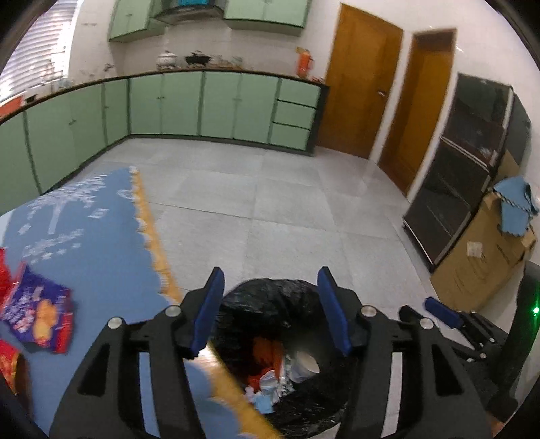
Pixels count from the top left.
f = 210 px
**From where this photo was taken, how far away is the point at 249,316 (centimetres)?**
37.4 cm

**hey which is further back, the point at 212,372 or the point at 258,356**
the point at 258,356

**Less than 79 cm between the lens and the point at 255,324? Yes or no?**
yes

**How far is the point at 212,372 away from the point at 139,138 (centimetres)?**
259.0 cm

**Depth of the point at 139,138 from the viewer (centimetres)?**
192.6 cm

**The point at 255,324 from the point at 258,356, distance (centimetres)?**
15.4 cm

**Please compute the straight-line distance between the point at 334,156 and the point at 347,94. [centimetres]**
84.1 cm

